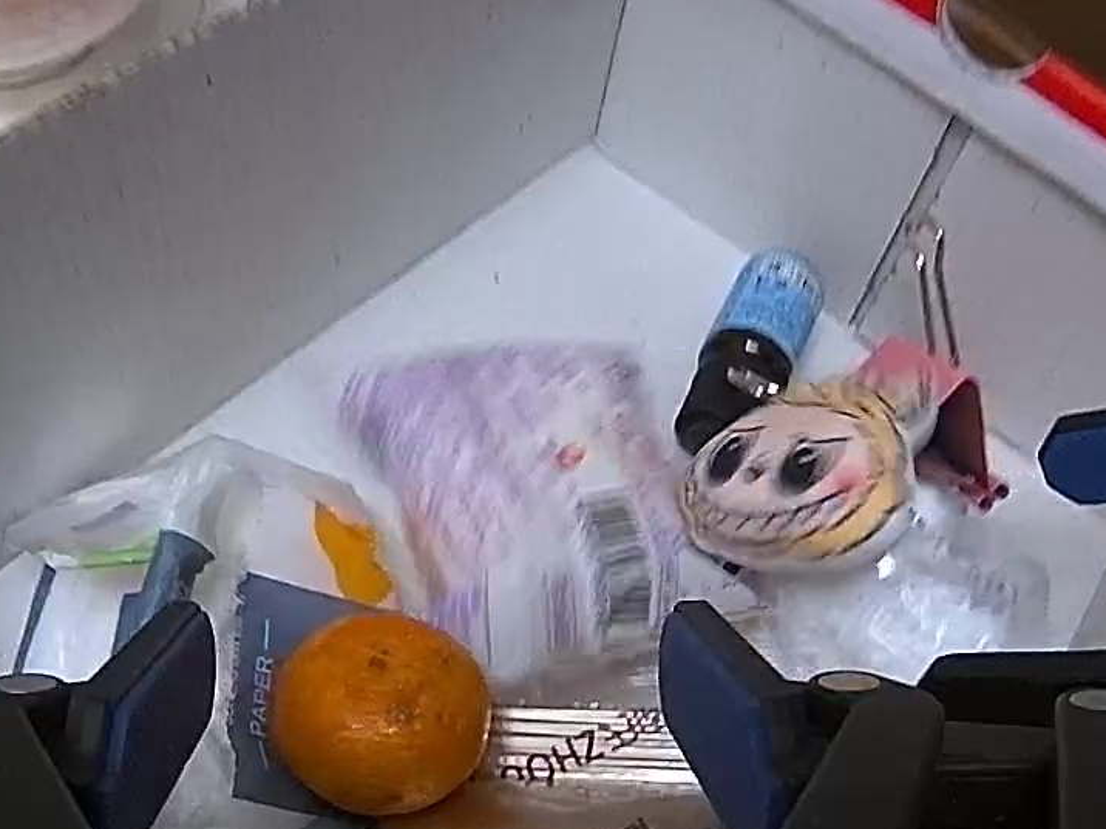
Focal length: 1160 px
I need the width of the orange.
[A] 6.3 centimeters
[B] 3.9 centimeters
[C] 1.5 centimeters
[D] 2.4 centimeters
B
